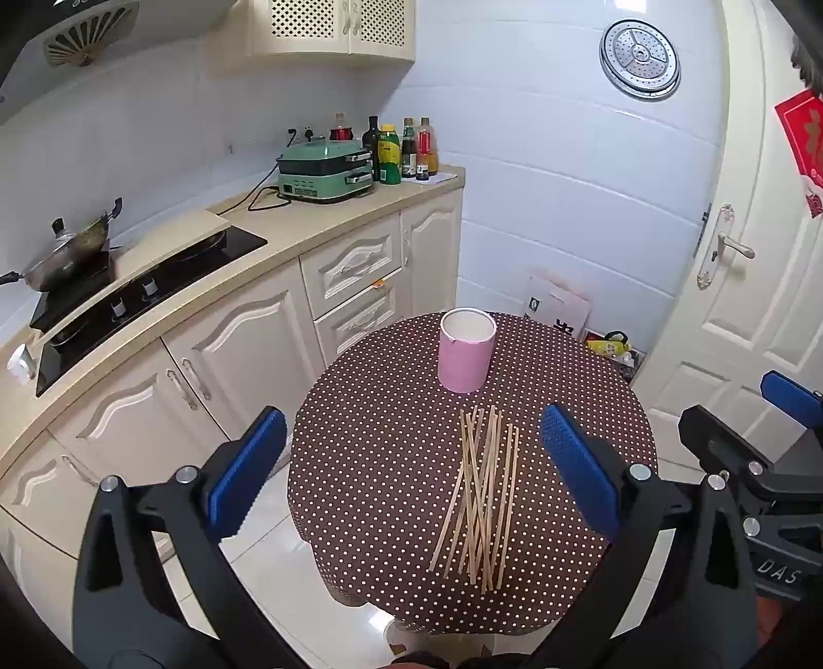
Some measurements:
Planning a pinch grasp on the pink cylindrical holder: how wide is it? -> 0.074 meters
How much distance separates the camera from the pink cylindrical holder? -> 0.438 meters
